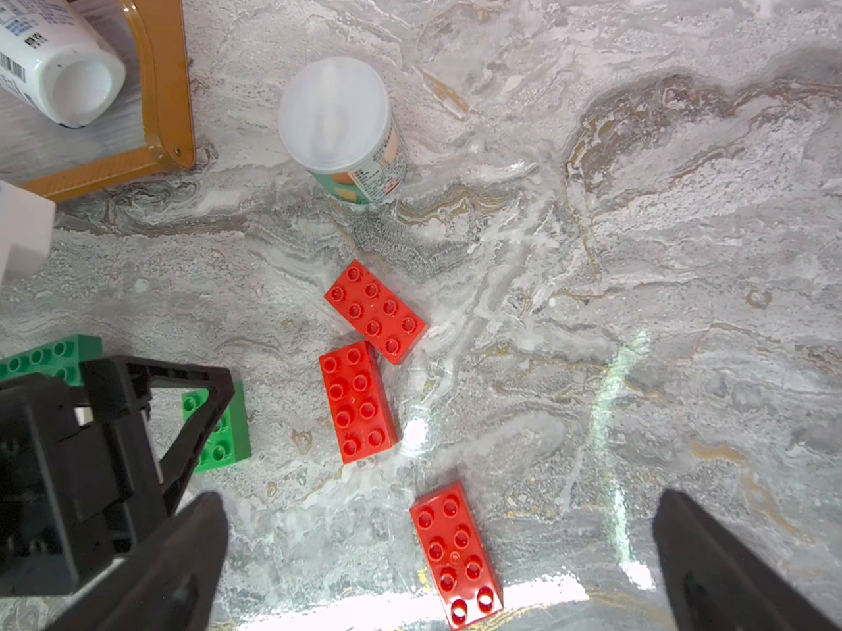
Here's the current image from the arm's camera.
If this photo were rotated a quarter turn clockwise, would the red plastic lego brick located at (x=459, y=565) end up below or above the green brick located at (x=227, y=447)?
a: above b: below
b

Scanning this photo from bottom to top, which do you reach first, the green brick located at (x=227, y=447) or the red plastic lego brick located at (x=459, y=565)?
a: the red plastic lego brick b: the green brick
a

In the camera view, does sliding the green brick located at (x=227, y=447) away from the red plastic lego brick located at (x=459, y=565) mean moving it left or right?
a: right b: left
b

